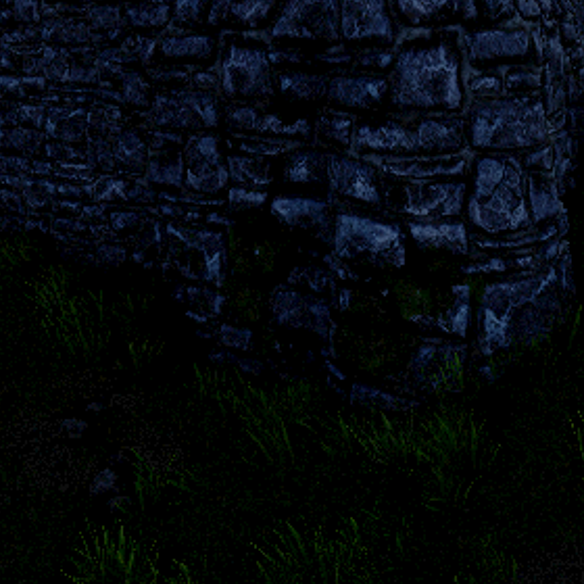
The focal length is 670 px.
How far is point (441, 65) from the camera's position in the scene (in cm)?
605

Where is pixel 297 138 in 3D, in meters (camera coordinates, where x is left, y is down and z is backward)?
(-0.12, -1.67, -7.49)

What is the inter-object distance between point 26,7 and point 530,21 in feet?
22.9

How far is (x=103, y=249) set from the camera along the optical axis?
9839mm

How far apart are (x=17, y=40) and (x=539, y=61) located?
24.3 ft

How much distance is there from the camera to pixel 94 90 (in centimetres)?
944

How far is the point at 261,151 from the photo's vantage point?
7.75m

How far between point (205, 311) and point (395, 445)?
3709 millimetres

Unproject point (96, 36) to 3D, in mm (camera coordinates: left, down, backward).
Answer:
(2410, -3276, -9248)

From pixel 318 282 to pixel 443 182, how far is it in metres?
1.97

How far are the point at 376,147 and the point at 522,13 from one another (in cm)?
191

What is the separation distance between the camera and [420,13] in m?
6.09

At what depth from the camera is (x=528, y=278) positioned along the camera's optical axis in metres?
6.27

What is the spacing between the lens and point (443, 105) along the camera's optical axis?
6.10 m

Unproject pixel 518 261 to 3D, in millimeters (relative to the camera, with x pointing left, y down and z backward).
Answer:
(-2227, -285, -6227)

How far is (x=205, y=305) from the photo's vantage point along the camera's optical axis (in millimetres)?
8806

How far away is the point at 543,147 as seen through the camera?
6.44m
